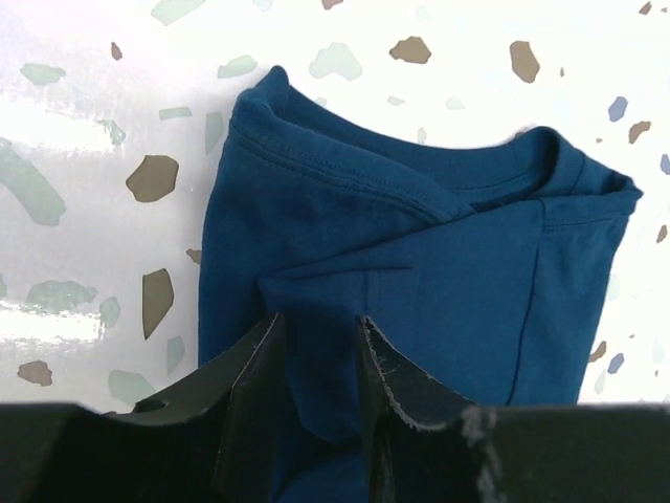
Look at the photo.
**Question:** Please determine whether pixel (375, 67) is closer to the camera than pixel (630, 43).
**Answer:** Yes

**Question:** Camera distance of pixel (559, 41)? In centimeters, please. A rough figure will do. Spell it out.
**Answer:** Twenty centimetres

**Question:** Estimate the camera's range to pixel (53, 36). In centimeters, please. A rough figure will do. Spell it out.
**Answer:** Thirteen centimetres

**Question:** Is it more than 7.7 centimetres from the camera to pixel (432, 37)?
**Answer:** Yes

**Question:** distance from pixel (630, 43) to pixel (53, 36)? In centimeters, please. A rough figure will do. Spell it out.
**Answer:** Twenty-six centimetres

**Question:** What distance is pixel (465, 386) from the camera at? In centimeters, please. A rough figure will do. Spell it out.
**Answer:** Twenty centimetres

**Question:** Kindly provide the distance between pixel (375, 67) and pixel (559, 41). In centimeters, please. A rough figure will do. Spell it out.
**Answer:** Ten centimetres

**Question:** How far is pixel (465, 386) to pixel (617, 312)? In centimeters, please. A rough figure will do. Spell it out.
**Answer:** Thirteen centimetres

